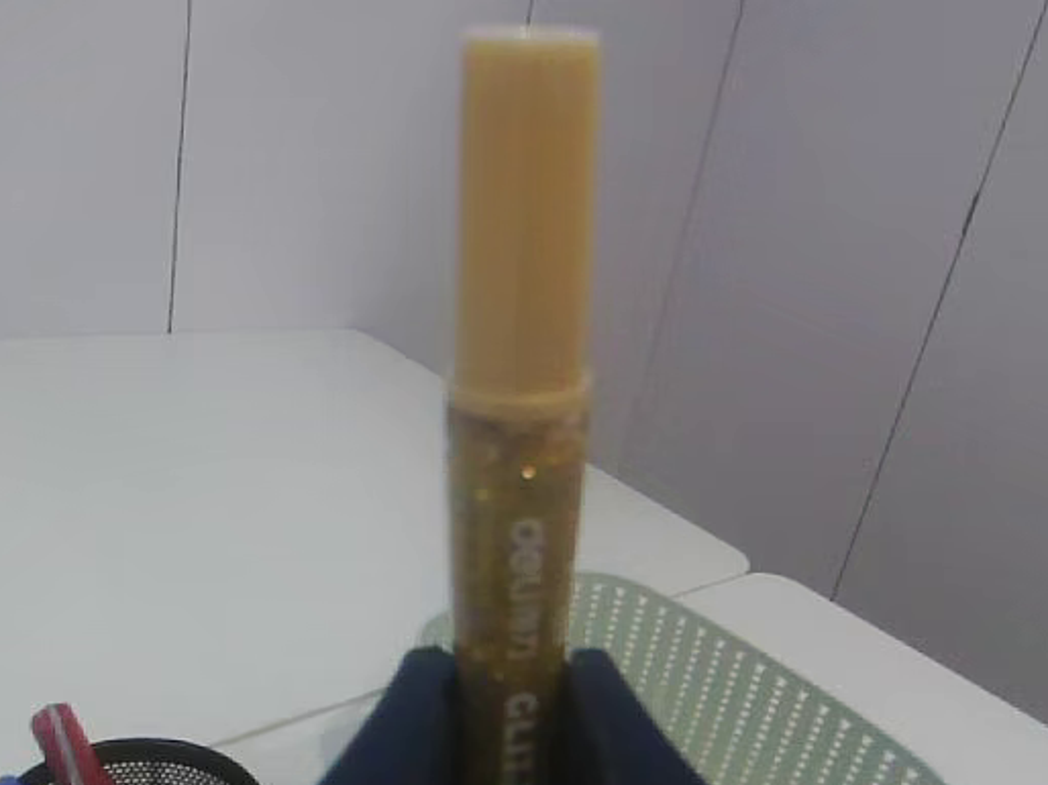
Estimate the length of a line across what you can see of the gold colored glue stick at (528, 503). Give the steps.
Actual size ≈ 1.3 cm
Edge pixels: (448, 501), (579, 505)
Size in pixels = √((579 − 448)² + (505 − 501)²) = 131 px
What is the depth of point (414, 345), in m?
1.227
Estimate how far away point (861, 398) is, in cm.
126.4
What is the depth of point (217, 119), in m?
0.970
